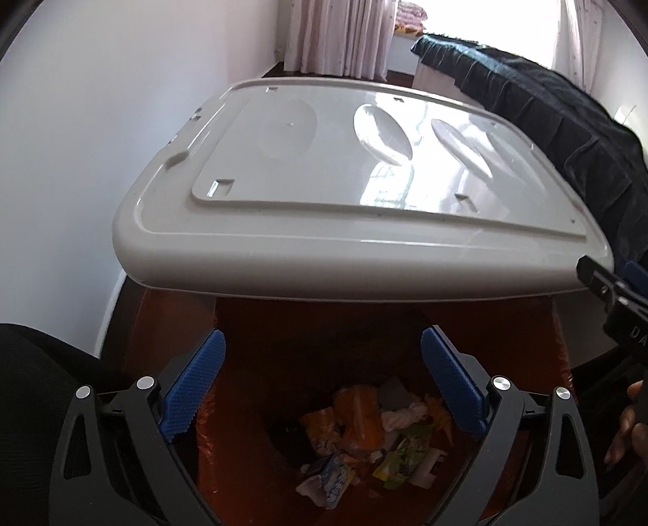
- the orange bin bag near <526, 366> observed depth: 21.4 cm
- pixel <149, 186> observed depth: 19.8 cm
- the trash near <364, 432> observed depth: 32.6 cm
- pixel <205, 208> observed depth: 18.9 cm
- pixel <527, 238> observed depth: 20.0 cm
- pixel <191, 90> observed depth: 58.3 cm
